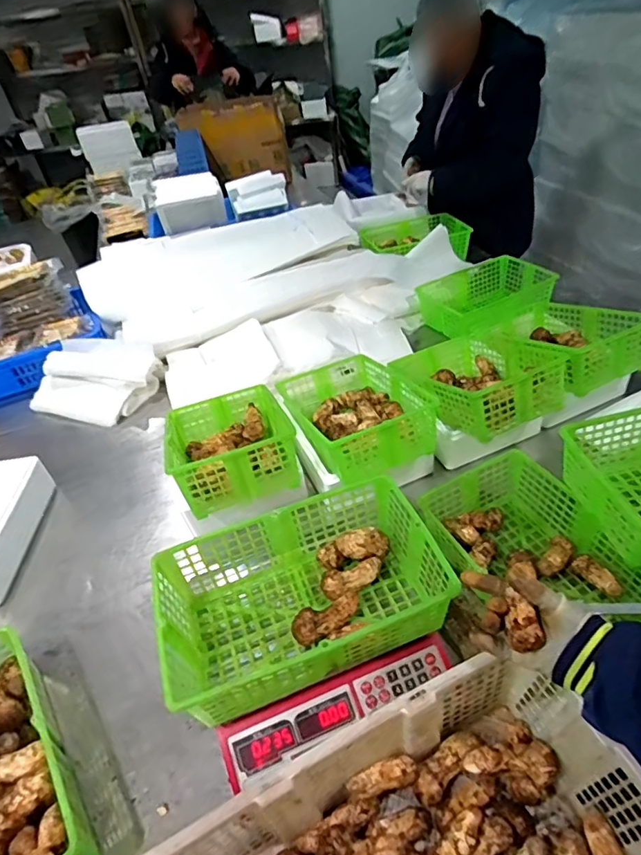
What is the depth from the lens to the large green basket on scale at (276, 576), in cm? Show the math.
Opposite edges: (159, 670), (439, 548)
Physical size parallel to the image plane: about 40.3 cm
Size in the image = sqrt((439 - 159)^2 + (670 - 548)^2) = 305 px
Focal length: about 510 px
Depth = focal length * physical size / size in the image = 510 * 40.3 / 305 = 67.4 cm
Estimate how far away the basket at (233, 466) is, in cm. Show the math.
Opposite edges: (165, 472), (295, 429)
Physical size parallel to the image plane: about 26.6 cm
Size in the image = sqrt((295 - 165)^2 + (472 - 429)^2) = 137 px
Depth = focal length * physical size / size in the image = 510 * 26.6 / 137 = 99.0 cm
